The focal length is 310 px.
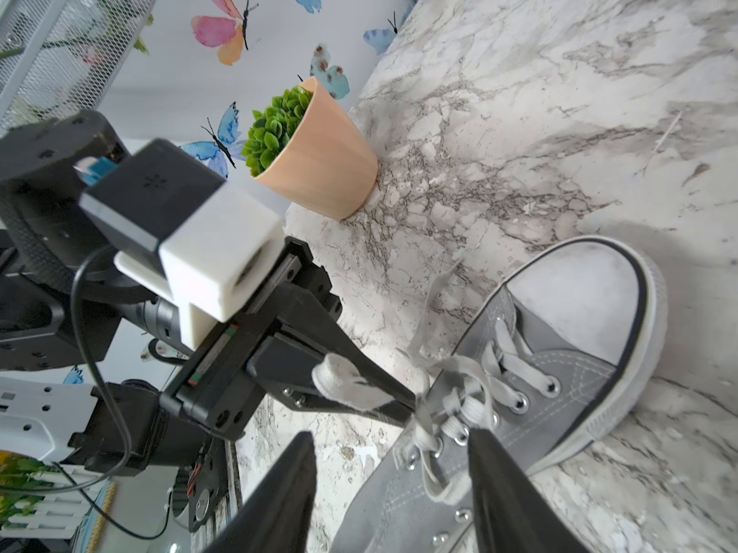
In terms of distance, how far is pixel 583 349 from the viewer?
0.464 ft

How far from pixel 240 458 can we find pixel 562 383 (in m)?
0.387

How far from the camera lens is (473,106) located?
33.7 centimetres

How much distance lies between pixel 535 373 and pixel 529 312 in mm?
32

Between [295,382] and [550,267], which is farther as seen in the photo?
[550,267]

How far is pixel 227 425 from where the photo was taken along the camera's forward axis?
0.133 metres

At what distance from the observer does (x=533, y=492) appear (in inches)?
2.73

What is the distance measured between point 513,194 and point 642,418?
0.555ft

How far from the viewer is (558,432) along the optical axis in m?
0.143

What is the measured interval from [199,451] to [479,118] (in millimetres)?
524

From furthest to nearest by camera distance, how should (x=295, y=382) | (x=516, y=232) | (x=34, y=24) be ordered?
(x=34, y=24) > (x=516, y=232) > (x=295, y=382)

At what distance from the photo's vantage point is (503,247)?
24.2 centimetres

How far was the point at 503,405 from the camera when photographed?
152mm

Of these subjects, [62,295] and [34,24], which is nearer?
[62,295]

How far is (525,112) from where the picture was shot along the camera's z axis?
28.0 cm

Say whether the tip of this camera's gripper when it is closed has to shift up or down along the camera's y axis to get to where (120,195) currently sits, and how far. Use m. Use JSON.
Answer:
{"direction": "up", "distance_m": 0.072}

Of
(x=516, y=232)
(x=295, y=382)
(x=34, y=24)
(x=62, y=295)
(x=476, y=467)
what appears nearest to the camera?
(x=476, y=467)

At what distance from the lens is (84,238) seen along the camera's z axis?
0.432 feet

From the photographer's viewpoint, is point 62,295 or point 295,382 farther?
point 62,295

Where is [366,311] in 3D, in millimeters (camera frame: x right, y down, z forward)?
(-2, 35, 331)

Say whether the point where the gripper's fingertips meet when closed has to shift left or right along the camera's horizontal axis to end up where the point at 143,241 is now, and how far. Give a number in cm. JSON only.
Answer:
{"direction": "left", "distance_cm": 6.7}

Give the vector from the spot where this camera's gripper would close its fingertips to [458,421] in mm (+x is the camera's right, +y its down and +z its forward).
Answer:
(42, 21, 65)

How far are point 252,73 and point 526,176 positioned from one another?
0.542 m

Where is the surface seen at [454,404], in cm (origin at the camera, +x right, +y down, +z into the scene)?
(4.7, 6.4, 16.5)

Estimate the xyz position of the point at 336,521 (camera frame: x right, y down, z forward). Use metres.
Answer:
(-0.025, 0.186, 0.255)

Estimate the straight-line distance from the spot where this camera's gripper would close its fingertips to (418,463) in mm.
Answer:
81

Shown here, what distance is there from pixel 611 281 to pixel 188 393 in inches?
7.74
